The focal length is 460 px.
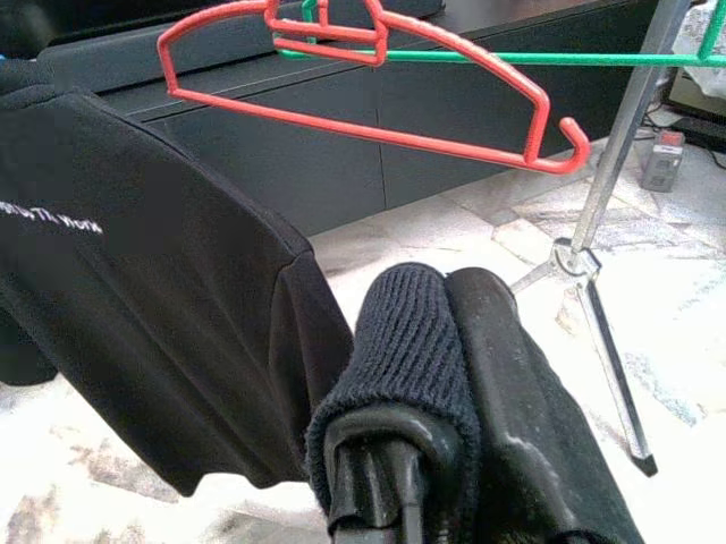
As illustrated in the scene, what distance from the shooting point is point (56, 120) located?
24.9cm

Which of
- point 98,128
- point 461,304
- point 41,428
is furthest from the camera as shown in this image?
point 41,428

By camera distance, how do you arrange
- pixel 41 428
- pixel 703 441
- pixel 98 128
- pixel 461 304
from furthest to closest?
pixel 41 428 → pixel 703 441 → pixel 98 128 → pixel 461 304

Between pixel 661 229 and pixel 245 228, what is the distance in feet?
4.182

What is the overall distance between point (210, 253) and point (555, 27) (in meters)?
0.928

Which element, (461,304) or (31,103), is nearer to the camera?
(461,304)

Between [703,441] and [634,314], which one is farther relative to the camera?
[634,314]

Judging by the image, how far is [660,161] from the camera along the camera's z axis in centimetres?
127.3

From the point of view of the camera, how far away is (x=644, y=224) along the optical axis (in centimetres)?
122.0

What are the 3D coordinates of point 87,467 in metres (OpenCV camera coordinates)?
(-0.511, 0.373, 0.864)

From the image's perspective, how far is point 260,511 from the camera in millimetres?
772

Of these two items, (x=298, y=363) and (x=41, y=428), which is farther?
(x=41, y=428)

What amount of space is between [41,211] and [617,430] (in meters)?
0.879

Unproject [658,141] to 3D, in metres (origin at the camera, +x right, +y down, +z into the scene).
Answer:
(0.851, -0.362, 1.332)

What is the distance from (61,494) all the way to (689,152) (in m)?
1.862

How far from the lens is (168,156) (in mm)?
235

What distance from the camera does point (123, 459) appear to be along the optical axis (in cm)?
86.8

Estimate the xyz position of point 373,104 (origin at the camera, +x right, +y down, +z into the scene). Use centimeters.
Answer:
(2.1, -29.8, 85.2)

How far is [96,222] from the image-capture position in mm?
296

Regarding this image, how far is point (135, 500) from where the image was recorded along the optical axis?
31.80 inches

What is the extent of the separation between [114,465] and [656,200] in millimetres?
1466

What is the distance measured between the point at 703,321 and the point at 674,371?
16.4 cm

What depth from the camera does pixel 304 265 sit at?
0.230 meters
